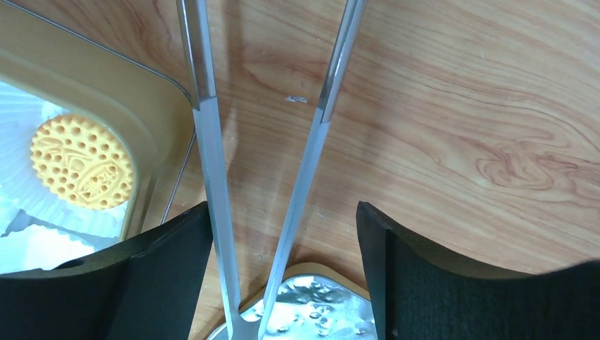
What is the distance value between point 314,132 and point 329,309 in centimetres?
11.6

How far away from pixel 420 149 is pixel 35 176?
0.186 meters

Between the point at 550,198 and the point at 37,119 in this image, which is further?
the point at 550,198

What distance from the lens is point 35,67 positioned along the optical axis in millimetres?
92

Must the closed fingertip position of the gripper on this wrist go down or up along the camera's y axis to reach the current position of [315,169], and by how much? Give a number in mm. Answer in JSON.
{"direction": "up", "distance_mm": 19}

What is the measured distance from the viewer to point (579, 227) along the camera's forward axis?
175 mm

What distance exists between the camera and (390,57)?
0.439 ft

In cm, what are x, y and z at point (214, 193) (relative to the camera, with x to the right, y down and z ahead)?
(-3.7, 1.1, 13.6)

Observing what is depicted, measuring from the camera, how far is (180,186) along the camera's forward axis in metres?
0.164

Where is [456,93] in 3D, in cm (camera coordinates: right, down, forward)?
(7.4, -3.5, 14.1)

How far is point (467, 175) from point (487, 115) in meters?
0.032

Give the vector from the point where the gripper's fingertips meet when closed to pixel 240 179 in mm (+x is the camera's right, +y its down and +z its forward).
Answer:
(-24, -14, 13)

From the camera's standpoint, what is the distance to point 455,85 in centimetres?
13.9

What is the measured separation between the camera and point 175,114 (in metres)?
0.128

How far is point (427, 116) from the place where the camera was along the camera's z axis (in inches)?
5.74

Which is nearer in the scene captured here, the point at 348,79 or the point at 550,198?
the point at 348,79

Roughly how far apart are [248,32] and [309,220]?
0.102 meters

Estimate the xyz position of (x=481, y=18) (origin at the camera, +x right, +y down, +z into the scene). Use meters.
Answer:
(0.077, -0.063, 0.127)

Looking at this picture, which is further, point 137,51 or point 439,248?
point 137,51

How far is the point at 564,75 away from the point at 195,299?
189mm

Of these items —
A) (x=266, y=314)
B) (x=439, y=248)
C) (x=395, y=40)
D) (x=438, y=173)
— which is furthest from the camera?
(x=266, y=314)

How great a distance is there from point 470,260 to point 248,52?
11.4cm

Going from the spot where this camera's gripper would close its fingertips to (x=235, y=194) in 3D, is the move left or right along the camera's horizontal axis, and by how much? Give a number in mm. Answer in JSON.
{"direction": "left", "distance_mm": 27}

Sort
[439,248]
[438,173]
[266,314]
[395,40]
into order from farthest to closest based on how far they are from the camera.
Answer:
[266,314] → [438,173] → [395,40] → [439,248]

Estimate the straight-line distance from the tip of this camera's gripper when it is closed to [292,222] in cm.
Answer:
2.4

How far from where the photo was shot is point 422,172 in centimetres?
15.9

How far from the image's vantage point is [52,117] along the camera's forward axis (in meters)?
0.134
